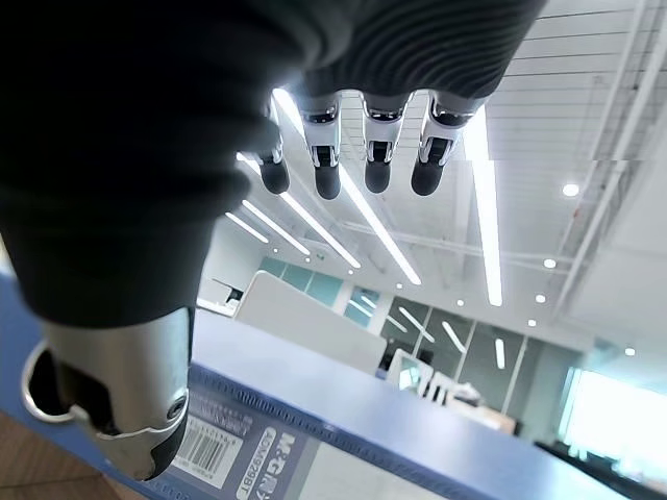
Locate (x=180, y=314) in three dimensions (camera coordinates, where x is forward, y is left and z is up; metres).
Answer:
(0.065, 0.027, -0.009)

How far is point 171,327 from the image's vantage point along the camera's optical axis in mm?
63

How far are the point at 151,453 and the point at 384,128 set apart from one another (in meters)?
0.148

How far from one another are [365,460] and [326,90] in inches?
6.80

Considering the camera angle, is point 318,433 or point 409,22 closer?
point 409,22

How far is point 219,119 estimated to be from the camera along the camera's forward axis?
5.1 centimetres

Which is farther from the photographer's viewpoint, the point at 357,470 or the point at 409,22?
the point at 357,470

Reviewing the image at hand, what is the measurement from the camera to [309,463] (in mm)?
173

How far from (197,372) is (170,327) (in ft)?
0.457

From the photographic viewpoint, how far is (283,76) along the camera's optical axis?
63 millimetres

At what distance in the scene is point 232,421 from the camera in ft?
0.594

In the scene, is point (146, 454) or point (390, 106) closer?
point (146, 454)

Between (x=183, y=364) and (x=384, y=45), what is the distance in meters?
0.090

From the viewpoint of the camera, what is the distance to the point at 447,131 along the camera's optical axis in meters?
0.149

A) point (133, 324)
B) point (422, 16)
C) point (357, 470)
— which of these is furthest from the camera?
point (357, 470)

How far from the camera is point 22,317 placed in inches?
6.72

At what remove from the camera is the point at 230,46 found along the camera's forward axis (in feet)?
0.160

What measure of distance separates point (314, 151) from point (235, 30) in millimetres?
115

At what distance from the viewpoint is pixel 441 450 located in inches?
8.35

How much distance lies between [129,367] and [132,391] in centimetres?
1.1

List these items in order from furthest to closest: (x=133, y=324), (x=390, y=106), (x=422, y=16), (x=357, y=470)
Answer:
(x=357, y=470)
(x=390, y=106)
(x=422, y=16)
(x=133, y=324)

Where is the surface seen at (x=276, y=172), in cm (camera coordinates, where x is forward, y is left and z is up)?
(18.1, 2.2, 5.2)

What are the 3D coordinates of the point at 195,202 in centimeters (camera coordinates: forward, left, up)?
(5.1, 1.9, 1.0)
